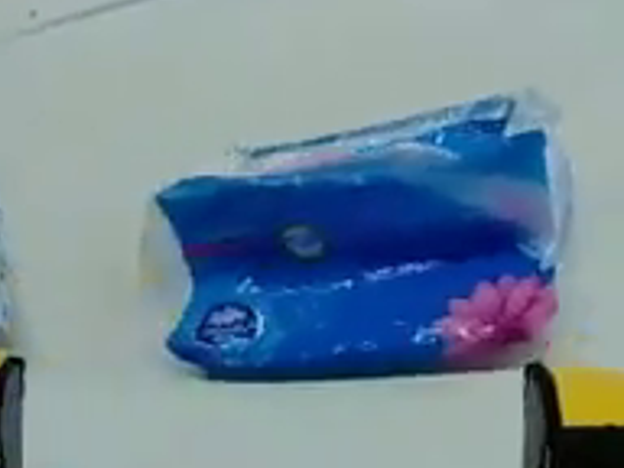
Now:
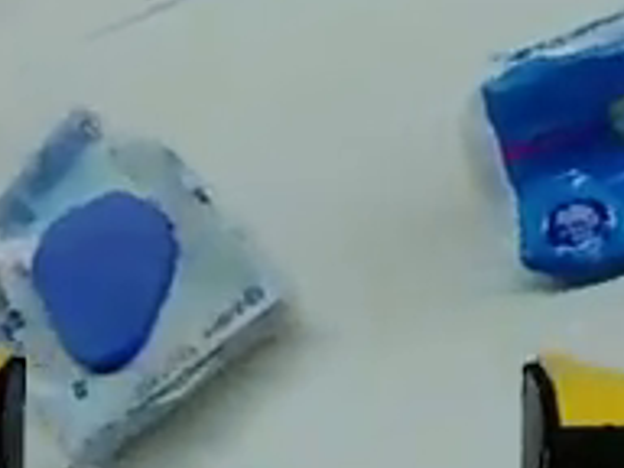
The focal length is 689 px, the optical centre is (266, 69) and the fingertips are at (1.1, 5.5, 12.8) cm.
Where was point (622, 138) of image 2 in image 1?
[296, 257]
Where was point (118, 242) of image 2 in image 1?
out of view
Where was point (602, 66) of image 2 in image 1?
[273, 195]
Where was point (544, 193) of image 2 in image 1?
[216, 289]
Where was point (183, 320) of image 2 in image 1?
out of view
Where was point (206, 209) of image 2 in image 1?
out of view
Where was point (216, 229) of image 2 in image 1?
out of view
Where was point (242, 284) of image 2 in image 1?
out of view
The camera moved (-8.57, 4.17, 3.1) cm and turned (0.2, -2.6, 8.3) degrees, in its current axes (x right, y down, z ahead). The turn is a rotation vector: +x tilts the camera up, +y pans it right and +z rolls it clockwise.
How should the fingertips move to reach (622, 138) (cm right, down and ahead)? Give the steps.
Same point in image 1: (296, 257)
Lens distortion: too large to triangulate
Depth by eye ≈ 20.1 cm
Right of the camera ≈ 11.5 cm
Down from the camera ≈ 2.2 cm
From the fingertips = (right, down, depth) - fingertips = (11.5, 2.2, 20.1) - (1.1, 5.5, 12.8) = (10.4, -3.3, 7.3) cm
Would closing now pinch that exact spot? no
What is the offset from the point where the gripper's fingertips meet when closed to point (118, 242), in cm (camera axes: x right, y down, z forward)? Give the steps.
Same point in image 1: out of view, so can't triangulate
Depth by eye ≈ 30.9 cm
Right of the camera ≈ -6.9 cm
Down from the camera ≈ 8.1 cm
From the fingertips = (right, down, depth) - fingertips = (-6.9, 8.1, 30.9) - (1.1, 5.5, 12.8) = (-8.0, 2.6, 18.1) cm
Would closing now pinch that exact spot? no
